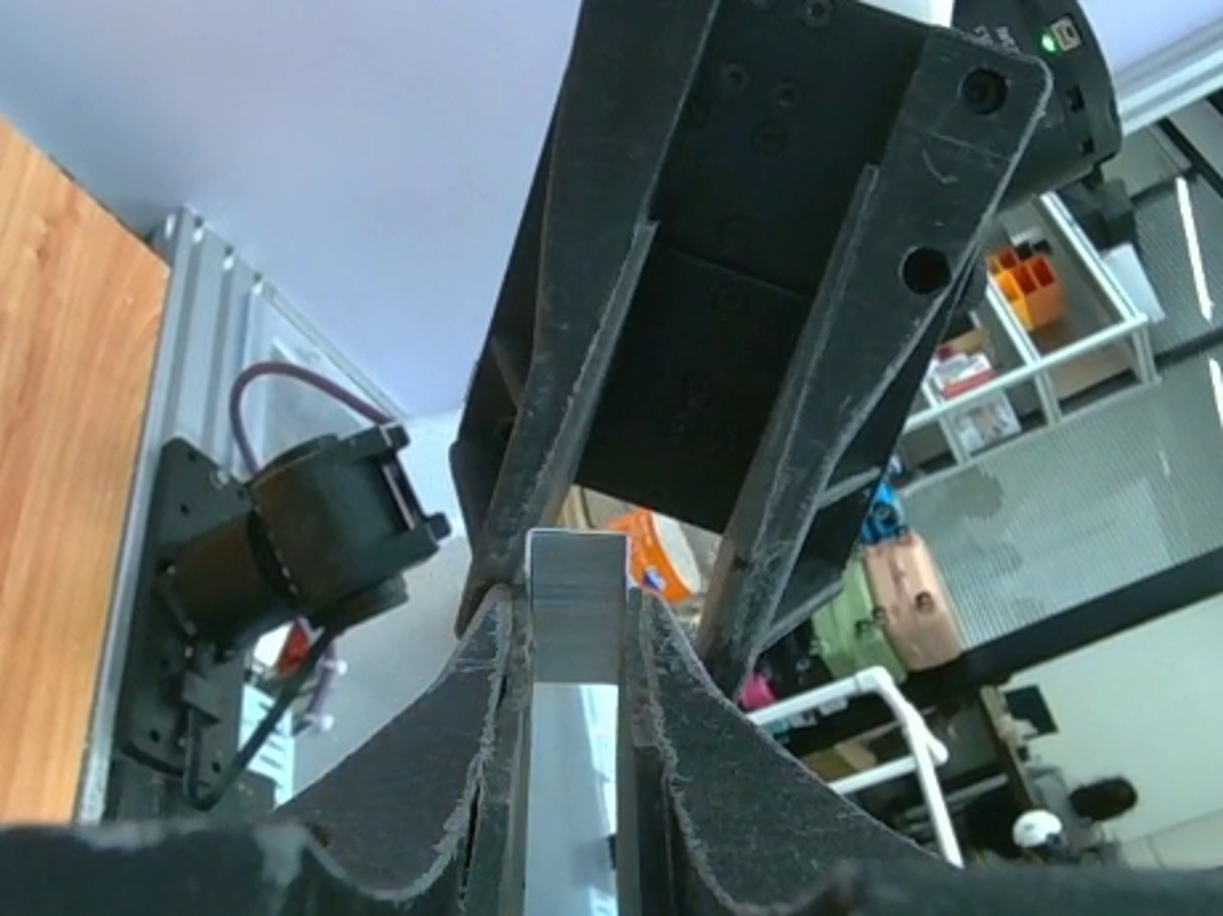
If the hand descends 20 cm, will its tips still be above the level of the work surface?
yes
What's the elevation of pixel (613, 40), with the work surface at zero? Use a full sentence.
Relative to the work surface, the height of pixel (613, 40) is 36.8 cm.
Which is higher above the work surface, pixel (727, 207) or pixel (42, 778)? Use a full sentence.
Of pixel (727, 207) and pixel (42, 778), pixel (727, 207) is higher.
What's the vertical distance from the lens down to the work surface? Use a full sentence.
The camera is 39.2 cm above the work surface.
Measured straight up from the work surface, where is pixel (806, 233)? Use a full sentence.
Pixel (806, 233) is 38.1 cm above the work surface.
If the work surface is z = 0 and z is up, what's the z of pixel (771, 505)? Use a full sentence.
Pixel (771, 505) is 36.2 cm above the work surface.
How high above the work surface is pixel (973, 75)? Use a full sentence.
Pixel (973, 75) is 41.7 cm above the work surface.
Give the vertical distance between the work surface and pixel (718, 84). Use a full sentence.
Pixel (718, 84) is 38.0 cm above the work surface.
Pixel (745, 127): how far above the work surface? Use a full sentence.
Relative to the work surface, the height of pixel (745, 127) is 38.0 cm.
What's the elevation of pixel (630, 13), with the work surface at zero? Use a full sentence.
Relative to the work surface, the height of pixel (630, 13) is 37.3 cm.
